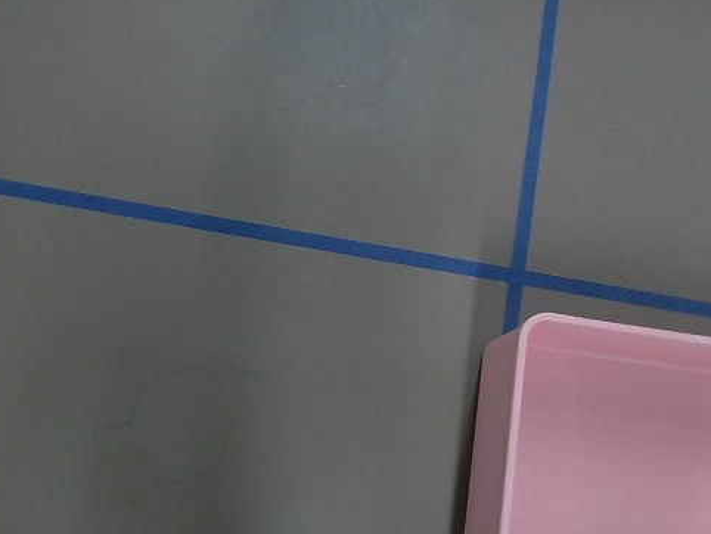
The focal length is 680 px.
(1) Using depth, how far is point [338, 40] from point [502, 180]?
Solution: 14.8 cm
(2) distance from camera to point [338, 40]?
Solution: 46.8 cm
(3) How far does point [136, 16] lie from the point of view of this shot?
Solution: 46.0 cm
(4) camera to point [598, 375] distance pls
Solution: 44.8 cm
(5) What depth does the camera see point [101, 229] at?
Solution: 43.9 cm
